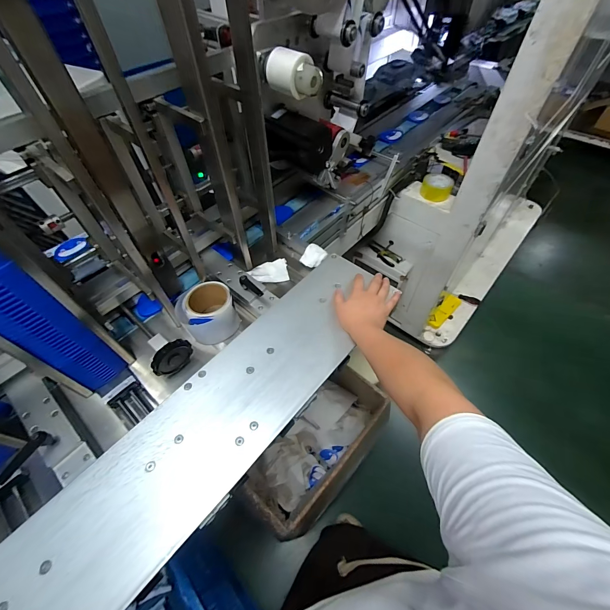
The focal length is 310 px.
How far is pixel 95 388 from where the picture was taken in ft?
1.785

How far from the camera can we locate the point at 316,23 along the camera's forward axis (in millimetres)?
659

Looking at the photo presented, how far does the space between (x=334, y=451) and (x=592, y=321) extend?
1.468 m

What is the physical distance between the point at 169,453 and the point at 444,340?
4.374ft

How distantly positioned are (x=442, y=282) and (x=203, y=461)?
1.057 meters

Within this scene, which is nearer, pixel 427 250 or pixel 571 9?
pixel 571 9

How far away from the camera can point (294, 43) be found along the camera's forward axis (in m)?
0.678

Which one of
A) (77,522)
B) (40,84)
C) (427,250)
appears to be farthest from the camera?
(427,250)

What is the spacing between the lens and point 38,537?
0.406 meters

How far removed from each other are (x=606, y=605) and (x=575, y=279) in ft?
7.223

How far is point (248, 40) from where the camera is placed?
0.439m

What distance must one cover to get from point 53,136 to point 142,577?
1.722 feet

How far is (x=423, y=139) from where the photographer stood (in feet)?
3.514

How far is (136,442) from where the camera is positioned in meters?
0.470

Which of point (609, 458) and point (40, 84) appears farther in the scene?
point (609, 458)

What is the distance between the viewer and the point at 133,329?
2.145 feet

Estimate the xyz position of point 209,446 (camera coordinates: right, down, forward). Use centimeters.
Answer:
(-14.5, 21.5, 46.4)

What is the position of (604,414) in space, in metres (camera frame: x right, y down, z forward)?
(1.368, 0.500, 1.399)

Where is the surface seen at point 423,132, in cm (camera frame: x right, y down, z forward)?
(42.2, -61.0, 108.6)

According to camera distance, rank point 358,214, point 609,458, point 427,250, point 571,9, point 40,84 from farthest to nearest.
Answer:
point 609,458, point 427,250, point 358,214, point 571,9, point 40,84

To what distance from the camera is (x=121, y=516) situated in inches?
16.29

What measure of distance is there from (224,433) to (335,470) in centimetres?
60.9

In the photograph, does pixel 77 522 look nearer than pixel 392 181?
Yes
